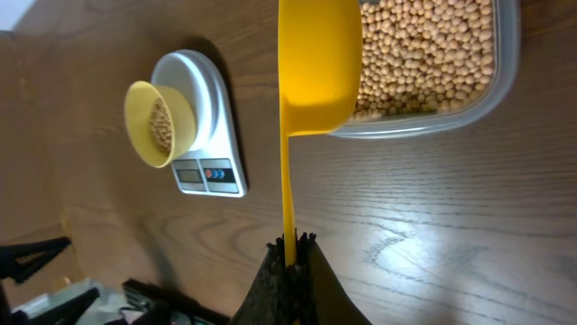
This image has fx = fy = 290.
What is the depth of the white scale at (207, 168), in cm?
42.2
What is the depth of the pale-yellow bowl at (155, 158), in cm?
40.6
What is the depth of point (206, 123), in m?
0.40
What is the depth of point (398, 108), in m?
0.25
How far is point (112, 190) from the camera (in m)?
0.70
